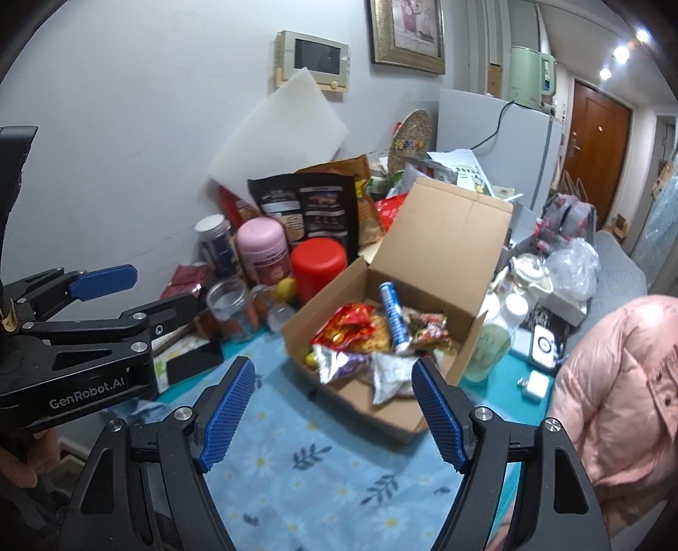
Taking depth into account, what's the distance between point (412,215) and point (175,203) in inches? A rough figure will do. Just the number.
20
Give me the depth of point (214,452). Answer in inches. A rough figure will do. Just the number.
3
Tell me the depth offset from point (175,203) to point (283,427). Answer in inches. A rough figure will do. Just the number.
-3
